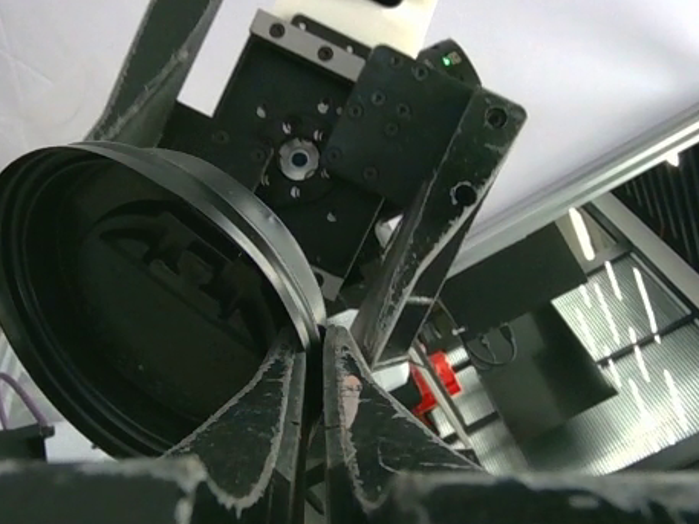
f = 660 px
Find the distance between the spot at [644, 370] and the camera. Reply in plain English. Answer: Measured from the camera, the spot at [644, 370] is 4086 mm away.
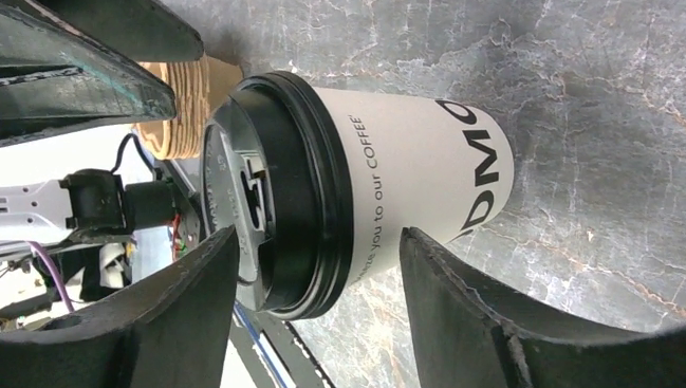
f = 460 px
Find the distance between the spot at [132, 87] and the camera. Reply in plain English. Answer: Measured from the camera, the spot at [132, 87] is 164 mm away.
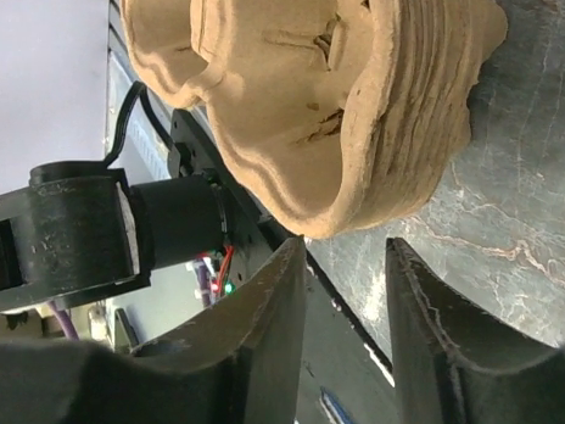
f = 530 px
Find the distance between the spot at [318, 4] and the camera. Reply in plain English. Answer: Measured from the camera, the spot at [318, 4] is 200 mm away.
